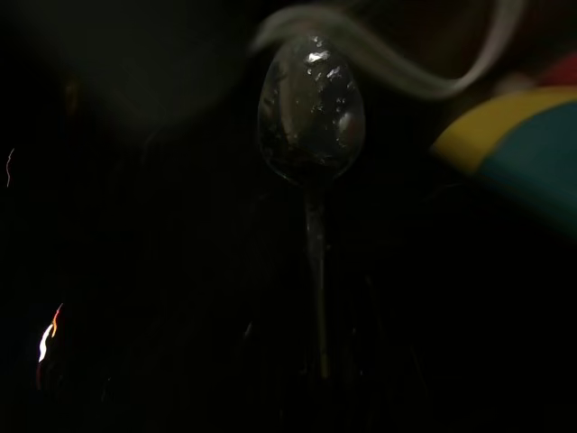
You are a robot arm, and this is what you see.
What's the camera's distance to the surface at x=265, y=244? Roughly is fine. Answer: about 12 cm
